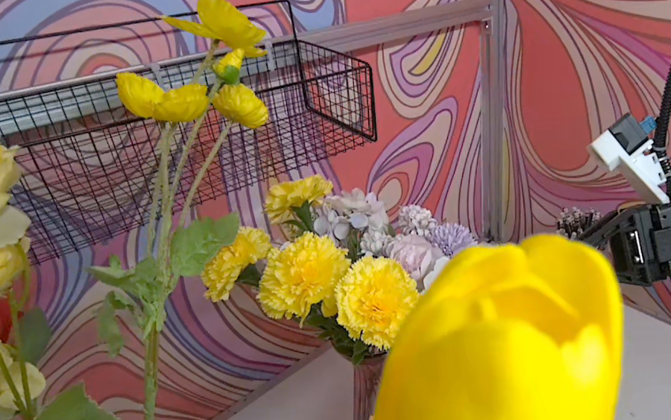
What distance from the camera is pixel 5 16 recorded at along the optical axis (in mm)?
584

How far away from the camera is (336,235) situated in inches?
21.98

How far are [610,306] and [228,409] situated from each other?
81.0 cm

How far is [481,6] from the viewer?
2.877 feet

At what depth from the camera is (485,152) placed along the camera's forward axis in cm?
101.9

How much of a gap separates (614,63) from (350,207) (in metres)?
0.51

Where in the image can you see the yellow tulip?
[493, 418]

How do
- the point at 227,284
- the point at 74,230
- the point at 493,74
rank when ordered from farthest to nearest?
1. the point at 493,74
2. the point at 74,230
3. the point at 227,284

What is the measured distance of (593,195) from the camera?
2.792 feet

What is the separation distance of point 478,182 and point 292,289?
718 millimetres

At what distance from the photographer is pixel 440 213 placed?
1.00m

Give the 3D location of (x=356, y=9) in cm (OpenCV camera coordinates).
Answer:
(4.1, -27.7, 77.9)

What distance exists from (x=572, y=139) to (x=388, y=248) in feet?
1.76

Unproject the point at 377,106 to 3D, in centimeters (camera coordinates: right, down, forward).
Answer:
(7.8, -16.0, 85.2)

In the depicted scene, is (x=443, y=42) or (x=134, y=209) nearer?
(x=134, y=209)

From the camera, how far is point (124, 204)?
680 mm

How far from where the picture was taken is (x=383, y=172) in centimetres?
89.9

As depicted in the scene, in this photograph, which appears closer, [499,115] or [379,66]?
[379,66]
